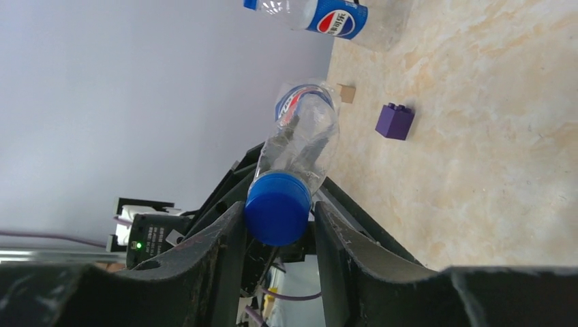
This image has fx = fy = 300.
Which way must the bottle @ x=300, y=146 move to reach the purple cube @ x=396, y=117, left or right? Answer in JSON.

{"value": "right"}

Would you say the purple cube @ x=396, y=117 is narrower than 4 in? Answer in JSON.

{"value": true}

Okay, so there's the bottle. Is the purple cube @ x=396, y=117 farther from the camera than that, or closer? Answer in JSON.

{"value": "farther"}

